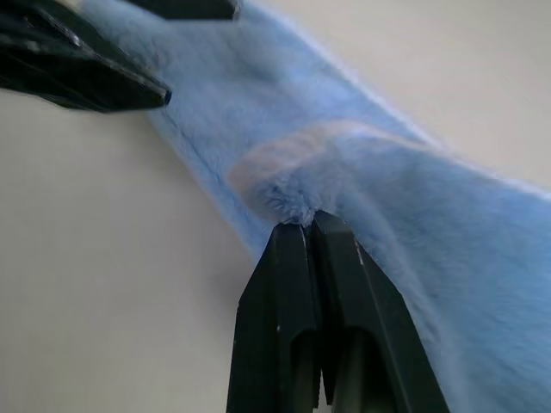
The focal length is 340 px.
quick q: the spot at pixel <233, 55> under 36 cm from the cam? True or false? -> true
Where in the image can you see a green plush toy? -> I can't tell, because I don't see any green plush toy.
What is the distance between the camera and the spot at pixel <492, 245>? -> 11.4 cm
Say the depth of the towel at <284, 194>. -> 10.2 cm
